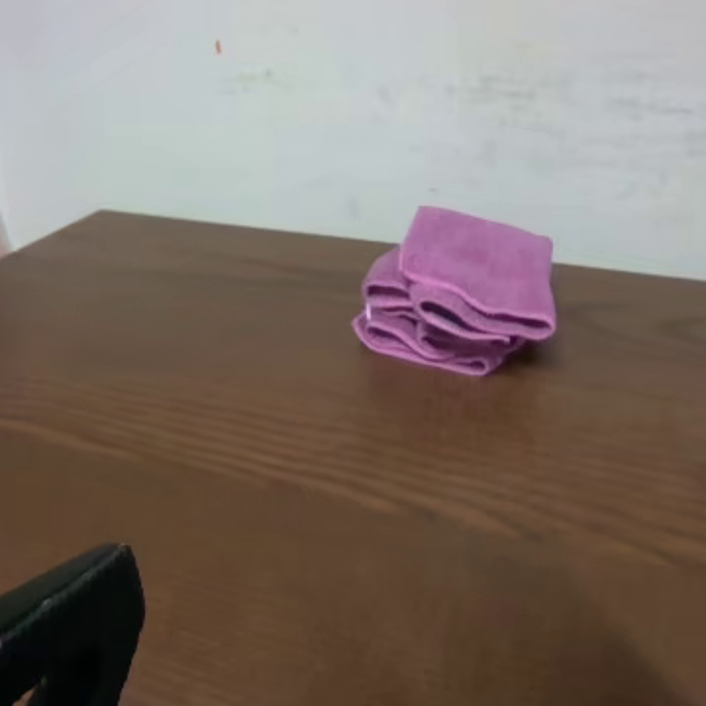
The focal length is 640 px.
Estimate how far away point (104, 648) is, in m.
0.087
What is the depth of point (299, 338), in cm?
48.4
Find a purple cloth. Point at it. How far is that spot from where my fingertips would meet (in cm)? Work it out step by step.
Where the fingertips would meet: at (422, 579), depth ≈ 9.5 cm
Purple cloth: at (455, 287), depth ≈ 41.3 cm
Forward = object depth - fingertip depth = 41.3 - 9.5 = 31.8 cm
Right of the fingertips ≈ 1.8 cm
Down from the fingertips ≈ -7.7 cm
Total distance = √(forward² + right² + down²) = √(31.8² + 1.8² + (-7.7)²) = 32.8 cm
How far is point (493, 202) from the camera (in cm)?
63.7
